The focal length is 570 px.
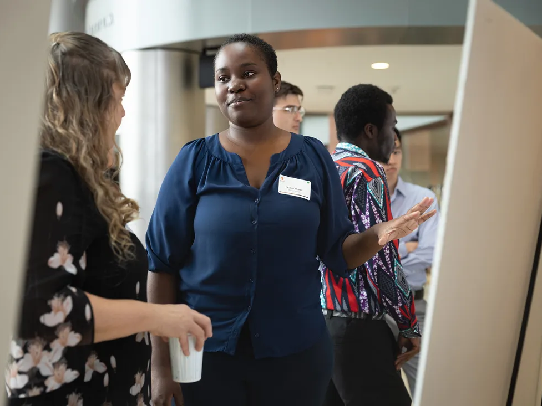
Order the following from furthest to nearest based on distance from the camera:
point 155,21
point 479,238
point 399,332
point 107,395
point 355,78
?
point 355,78 > point 155,21 > point 399,332 > point 479,238 > point 107,395

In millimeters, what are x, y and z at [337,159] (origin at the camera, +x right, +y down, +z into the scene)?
(219, -145, 1898)

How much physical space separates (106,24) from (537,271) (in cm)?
422

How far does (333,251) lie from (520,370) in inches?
27.1

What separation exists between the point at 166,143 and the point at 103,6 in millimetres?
1429

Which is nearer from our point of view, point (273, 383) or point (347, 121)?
point (273, 383)

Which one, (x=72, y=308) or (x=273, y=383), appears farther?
(x=273, y=383)

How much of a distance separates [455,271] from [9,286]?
0.91m

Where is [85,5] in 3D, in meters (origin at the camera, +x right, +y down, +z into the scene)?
(-1.81, -1.93, 5.61)

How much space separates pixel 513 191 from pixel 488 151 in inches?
10.6

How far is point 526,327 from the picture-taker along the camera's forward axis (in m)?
1.65

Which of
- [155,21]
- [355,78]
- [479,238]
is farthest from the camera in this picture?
[355,78]

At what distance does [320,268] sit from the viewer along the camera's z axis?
1.90 m

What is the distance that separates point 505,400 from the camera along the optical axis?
65.7 inches

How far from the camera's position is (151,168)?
4.59m

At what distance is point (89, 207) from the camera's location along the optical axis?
969 millimetres

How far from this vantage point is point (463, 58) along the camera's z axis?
3.82 feet

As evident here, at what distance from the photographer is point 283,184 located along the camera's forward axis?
55.8 inches

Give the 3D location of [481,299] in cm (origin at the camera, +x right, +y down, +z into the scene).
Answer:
(52, 24, 141)

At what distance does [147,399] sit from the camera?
3.91ft

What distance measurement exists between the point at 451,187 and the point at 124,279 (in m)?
0.68

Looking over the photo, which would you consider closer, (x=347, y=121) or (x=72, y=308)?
(x=72, y=308)

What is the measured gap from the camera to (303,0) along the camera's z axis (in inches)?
164
